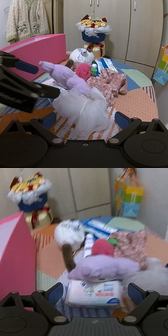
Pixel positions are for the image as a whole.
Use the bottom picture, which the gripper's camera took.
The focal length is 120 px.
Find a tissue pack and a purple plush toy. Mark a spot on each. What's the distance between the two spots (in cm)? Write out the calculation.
Tissue pack: pixel (94, 294), depth ≈ 17.3 cm
Purple plush toy: pixel (102, 268), depth ≈ 15.7 cm
Offset in the image plane ≈ 4.2 cm
Depth offset = 17.3 - 15.7 = 1.6 cm
Distance = sqrt(offset in the image plane^2 + depth offset^2) = sqrt(4.2^2 + 1.6^2) = 4.5 cm
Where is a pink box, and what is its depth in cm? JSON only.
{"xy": [13, 257], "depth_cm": 14.6}
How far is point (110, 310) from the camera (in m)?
0.171
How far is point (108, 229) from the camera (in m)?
0.303
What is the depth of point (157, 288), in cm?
14.6
